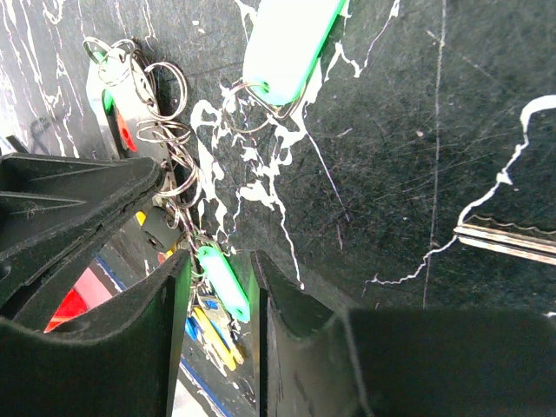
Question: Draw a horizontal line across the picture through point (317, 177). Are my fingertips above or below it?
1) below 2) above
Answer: 1

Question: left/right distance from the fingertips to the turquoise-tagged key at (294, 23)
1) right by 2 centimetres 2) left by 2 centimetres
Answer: 1

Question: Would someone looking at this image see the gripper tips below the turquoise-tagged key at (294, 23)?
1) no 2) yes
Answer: 2

